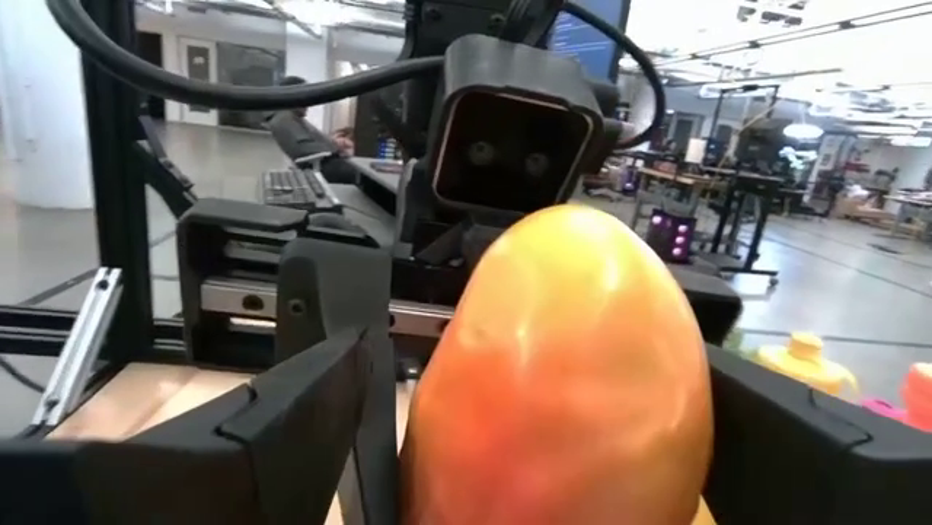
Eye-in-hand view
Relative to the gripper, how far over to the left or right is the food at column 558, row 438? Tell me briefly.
Roughly 0.003 meters to the right.
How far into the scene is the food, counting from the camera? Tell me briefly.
Estimated at 0.069 meters.
